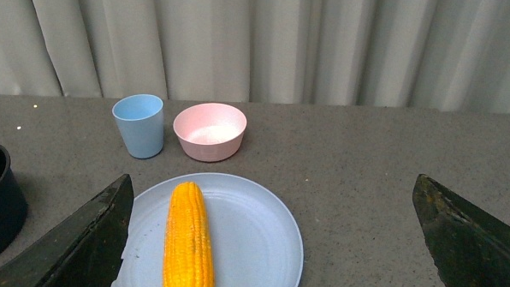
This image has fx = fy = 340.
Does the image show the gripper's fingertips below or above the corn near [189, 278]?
above

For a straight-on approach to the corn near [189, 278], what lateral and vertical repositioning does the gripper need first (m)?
0.055 m to the left, then 0.233 m down

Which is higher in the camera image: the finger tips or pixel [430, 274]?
the finger tips

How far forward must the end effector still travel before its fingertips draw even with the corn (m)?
0.121 m

